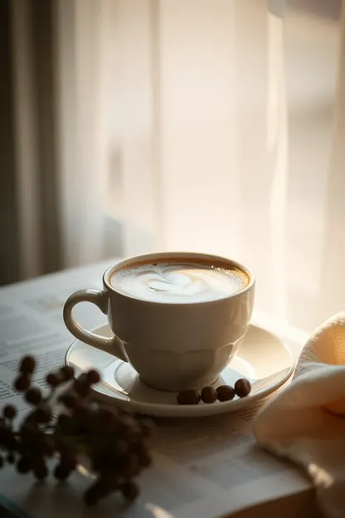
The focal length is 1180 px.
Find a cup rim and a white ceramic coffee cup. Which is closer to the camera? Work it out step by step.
Cup rim: pixel (176, 254), depth ≈ 82.6 cm
White ceramic coffee cup: pixel (169, 329), depth ≈ 72.4 cm
Depths: 72.4 < 82.6
Closer: white ceramic coffee cup
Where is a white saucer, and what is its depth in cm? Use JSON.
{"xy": [160, 403], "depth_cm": 73.6}
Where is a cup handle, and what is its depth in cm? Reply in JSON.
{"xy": [85, 333], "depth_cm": 77.9}
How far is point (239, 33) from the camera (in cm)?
102.5
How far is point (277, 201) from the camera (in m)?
1.028
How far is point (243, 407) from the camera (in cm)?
73.3
